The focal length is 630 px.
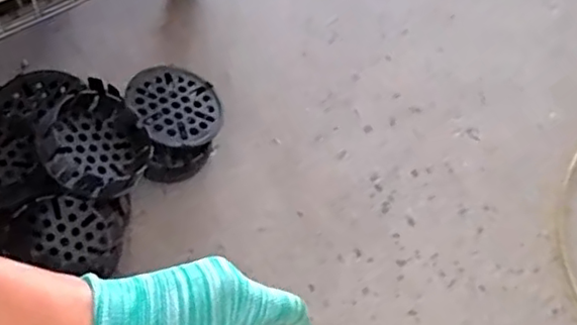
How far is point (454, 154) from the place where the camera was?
2.930 ft

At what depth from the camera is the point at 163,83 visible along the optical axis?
85.4cm

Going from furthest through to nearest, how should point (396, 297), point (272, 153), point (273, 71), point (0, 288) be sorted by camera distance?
point (273, 71), point (272, 153), point (396, 297), point (0, 288)

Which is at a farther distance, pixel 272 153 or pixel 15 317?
pixel 272 153

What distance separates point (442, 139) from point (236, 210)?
12.30 inches

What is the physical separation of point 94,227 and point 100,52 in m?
0.352

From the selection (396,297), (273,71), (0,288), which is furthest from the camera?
(273,71)

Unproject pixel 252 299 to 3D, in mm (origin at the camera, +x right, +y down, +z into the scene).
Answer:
(-21, 79, 367)

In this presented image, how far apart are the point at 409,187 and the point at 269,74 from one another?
0.290 m

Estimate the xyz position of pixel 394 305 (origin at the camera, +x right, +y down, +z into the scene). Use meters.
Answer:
(0.129, 0.174, 0.778)

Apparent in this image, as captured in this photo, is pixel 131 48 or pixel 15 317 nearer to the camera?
pixel 15 317

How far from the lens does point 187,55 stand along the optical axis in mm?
1004

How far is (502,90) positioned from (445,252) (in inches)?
11.45

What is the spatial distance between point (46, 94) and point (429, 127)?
1.757 feet

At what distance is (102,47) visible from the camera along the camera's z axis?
99.0cm

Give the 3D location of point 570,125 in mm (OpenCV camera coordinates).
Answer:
(402, -53, 915)

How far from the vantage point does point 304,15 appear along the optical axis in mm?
1011

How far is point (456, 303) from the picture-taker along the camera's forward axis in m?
0.782

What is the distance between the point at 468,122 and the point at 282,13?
13.36 inches

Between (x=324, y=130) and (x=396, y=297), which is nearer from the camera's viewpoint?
(x=396, y=297)

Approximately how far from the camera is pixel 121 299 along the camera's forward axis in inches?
13.69

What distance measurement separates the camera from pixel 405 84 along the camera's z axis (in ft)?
3.162

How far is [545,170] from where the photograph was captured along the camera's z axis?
881mm
